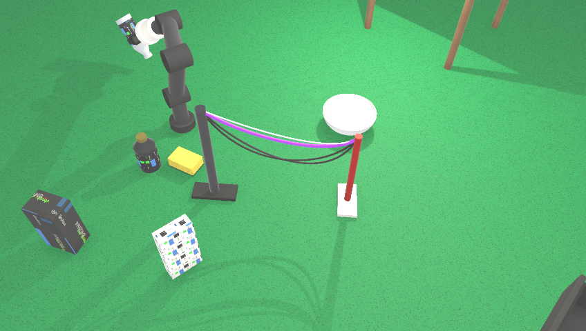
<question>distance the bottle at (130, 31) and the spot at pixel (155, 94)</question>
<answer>0.23m</answer>
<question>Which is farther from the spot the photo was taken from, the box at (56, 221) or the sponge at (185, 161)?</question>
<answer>the sponge</answer>
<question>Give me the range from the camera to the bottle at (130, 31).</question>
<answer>1.64m</answer>
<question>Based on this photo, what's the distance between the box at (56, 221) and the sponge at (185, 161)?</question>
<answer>0.40m</answer>
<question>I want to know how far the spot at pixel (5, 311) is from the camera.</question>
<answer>1.16m</answer>
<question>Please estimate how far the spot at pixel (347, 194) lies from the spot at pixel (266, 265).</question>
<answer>0.31m</answer>
